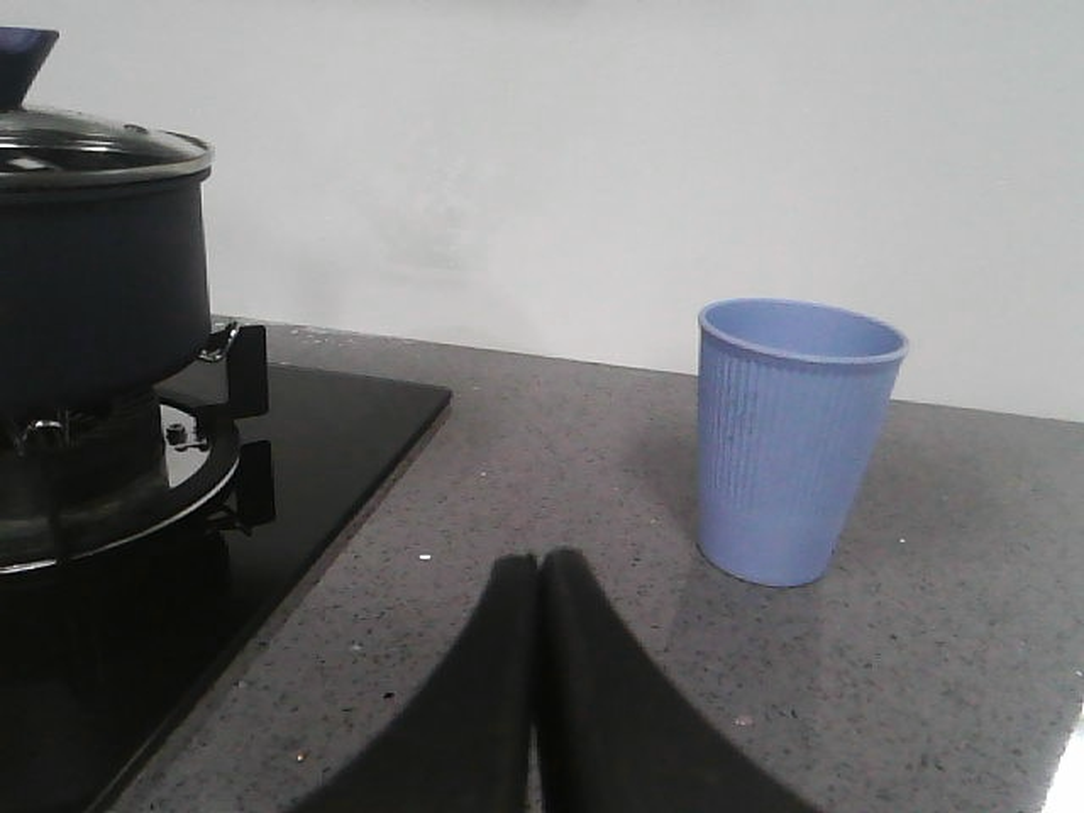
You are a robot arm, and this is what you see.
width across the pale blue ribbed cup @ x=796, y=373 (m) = 0.067
